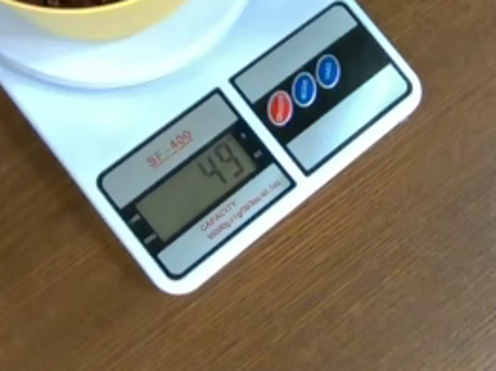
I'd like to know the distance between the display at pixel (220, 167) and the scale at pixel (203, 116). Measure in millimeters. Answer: That's roughly 24 mm.
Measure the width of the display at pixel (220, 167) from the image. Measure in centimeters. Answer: It measures about 2.0 cm.
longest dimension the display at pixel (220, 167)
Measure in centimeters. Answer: It comes to about 5.2 cm.
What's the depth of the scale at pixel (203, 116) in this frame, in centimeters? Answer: That's 27.2 cm.
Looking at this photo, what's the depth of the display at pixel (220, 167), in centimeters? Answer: Depth: 27.0 cm.
